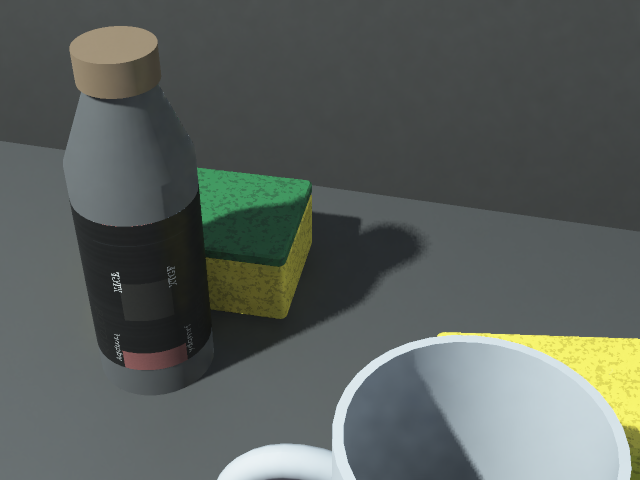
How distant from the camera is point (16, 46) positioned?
0.812 meters

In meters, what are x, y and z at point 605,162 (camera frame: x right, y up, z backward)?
(0.227, 0.062, -0.739)

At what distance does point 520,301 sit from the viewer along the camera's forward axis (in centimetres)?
44.0

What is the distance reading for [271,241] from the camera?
16.30 inches

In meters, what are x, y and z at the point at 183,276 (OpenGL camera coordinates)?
(-0.053, -0.014, -0.362)

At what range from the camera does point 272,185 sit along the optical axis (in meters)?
0.449

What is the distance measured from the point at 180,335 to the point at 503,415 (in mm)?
144

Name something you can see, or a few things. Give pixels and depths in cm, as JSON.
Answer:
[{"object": "bottle", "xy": [137, 216], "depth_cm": 33.6}]

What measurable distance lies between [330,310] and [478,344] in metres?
0.164

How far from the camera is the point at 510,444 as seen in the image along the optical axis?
29.6 cm

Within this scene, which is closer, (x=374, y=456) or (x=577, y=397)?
(x=577, y=397)

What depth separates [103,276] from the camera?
14.00 inches

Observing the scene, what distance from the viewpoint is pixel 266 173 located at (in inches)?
32.58

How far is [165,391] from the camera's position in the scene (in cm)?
39.1

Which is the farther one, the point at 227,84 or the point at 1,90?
the point at 1,90

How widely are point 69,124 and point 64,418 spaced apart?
0.516 metres

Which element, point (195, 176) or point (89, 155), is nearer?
point (89, 155)

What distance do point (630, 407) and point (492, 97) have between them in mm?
421
